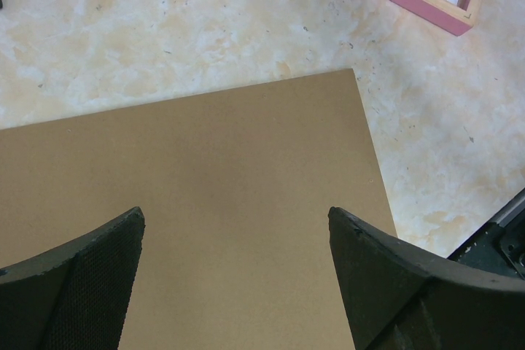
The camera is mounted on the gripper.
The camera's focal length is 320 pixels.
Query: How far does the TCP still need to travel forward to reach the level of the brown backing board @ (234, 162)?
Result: Around 14.0 centimeters to go.
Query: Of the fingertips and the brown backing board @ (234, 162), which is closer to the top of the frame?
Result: The brown backing board @ (234, 162) is nearer the top of the frame than the fingertips.
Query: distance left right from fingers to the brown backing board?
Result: Maybe 0.2 centimeters left.
